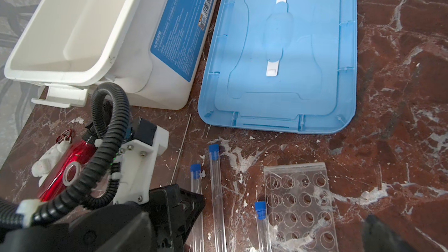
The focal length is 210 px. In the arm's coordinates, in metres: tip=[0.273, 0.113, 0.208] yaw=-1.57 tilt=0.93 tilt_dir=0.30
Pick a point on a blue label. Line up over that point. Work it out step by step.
Blue label: pixel (183, 24)
Going straight down, the gripper lands at: (308, 208)
Gap right in the picture ≈ -0.169 m
Gap up in the picture ≈ 0.264 m
Picture right, in the arm's axes = (cos(yaw), sin(yaw)) = (cos(-1.57), sin(-1.57)) = (0.001, -1.000)
Picture up, in the arm's axes = (-sin(yaw), cos(yaw)) = (1.000, 0.001)
Move = gap right × picture right + gap up × picture up = -0.169 × (0.001, -1.000) + 0.264 × (1.000, 0.001) = (0.264, 0.169) m
Goal = tip + move = (0.273, 0.113) + (0.264, 0.169) = (0.537, 0.282) m
Distance to move = √(0.264² + 0.169²) = 0.313 m
Lined up already (within 0.02 m)? 0.313 ≥ 0.02, so no
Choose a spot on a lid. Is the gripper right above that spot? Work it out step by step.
Lid: pixel (280, 76)
Going straight down, the gripper lands at: (308, 208)
Gap right in the picture ≈ -0.024 m
Gap up in the picture ≈ 0.180 m
Picture right, in the arm's axes = (cos(yaw), sin(yaw)) = (cos(-1.57), sin(-1.57)) = (0.001, -1.000)
Picture up, in the arm's axes = (-sin(yaw), cos(yaw)) = (1.000, 0.001)
Move = gap right × picture right + gap up × picture up = -0.024 × (0.001, -1.000) + 0.180 × (1.000, 0.001) = (0.180, 0.024) m
Goal = tip + move = (0.273, 0.113) + (0.180, 0.024) = (0.453, 0.137) m
Distance to move = √(0.180² + 0.024²) = 0.182 m
Lined up (within 0.02 m)? 0.182 ≥ 0.02, so no
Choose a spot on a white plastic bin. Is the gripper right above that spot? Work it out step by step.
White plastic bin: pixel (118, 25)
Going straight down, the gripper lands at: (308, 208)
Gap right in the picture ≈ -0.173 m
Gap up in the picture ≈ 0.183 m
Picture right, in the arm's axes = (cos(yaw), sin(yaw)) = (cos(-1.57), sin(-1.57)) = (0.001, -1.000)
Picture up, in the arm's axes = (-sin(yaw), cos(yaw)) = (1.000, 0.001)
Move = gap right × picture right + gap up × picture up = -0.173 × (0.001, -1.000) + 0.183 × (1.000, 0.001) = (0.183, 0.173) m
Goal = tip + move = (0.273, 0.113) + (0.183, 0.173) = (0.456, 0.286) m
Distance to move = √(0.183² + 0.173²) = 0.252 m
Lined up (within 0.02 m)? 0.252 ≥ 0.02, so no
